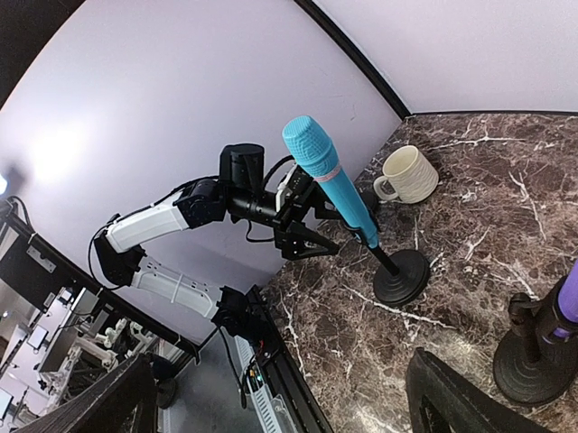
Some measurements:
To line the black stand at pixel x=530, y=361 up with the gripper, the robot's other arm would have to move it in this image to the left.
Horizontally in the image, the black stand at pixel x=530, y=361 is, relative to the smooth blue microphone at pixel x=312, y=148, to the right.
Sliding the smooth blue microphone over to the black stand at pixel x=530, y=361 would move it in the image in this vertical direction: down.
